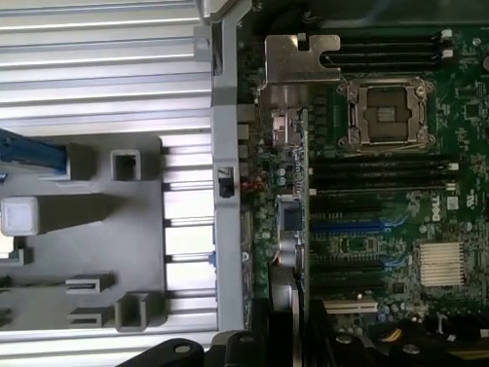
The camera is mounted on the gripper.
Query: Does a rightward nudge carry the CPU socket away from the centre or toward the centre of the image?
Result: away from the centre
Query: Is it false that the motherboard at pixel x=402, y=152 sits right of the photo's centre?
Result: no
